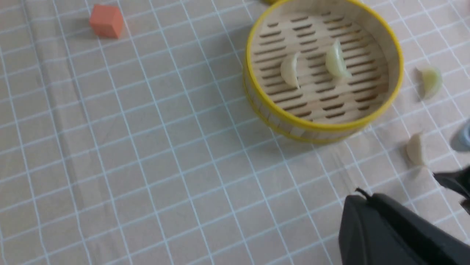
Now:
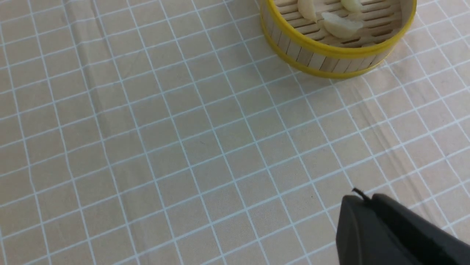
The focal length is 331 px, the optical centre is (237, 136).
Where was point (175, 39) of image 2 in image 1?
[154, 102]
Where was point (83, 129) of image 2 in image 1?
[57, 202]
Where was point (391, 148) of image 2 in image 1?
hidden
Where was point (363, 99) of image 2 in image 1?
[344, 165]
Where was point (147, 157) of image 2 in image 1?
[122, 231]
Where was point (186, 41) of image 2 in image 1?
[165, 102]
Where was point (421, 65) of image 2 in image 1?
[405, 127]
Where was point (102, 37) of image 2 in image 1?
[79, 101]
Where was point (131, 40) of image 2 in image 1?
[109, 102]
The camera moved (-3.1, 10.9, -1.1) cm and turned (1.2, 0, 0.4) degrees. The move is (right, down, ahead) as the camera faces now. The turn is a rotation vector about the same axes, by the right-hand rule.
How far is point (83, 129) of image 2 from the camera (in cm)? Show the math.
Match in image 1: (57, 202)
Lens distortion: small
Without the rotation = (57, 202) rotated by (-1.2, 0, -0.4) degrees = (57, 211)
Parallax in y = 211 - 129 = 82 px
Pixels from centre = 211 - 136 = 75 px
Depth = (focal length × move down - pixels from centre × move ahead) / parallax = (331 × 10.9 - 75 × (-1.1)) / 82 = (3607.9 - (-82.5)) / 82 = 3690.4 / 82 = 45.0 cm
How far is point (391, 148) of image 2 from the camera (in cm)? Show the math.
Match in image 1: hidden, so can't triangulate
Depth ≈ 47.8 cm
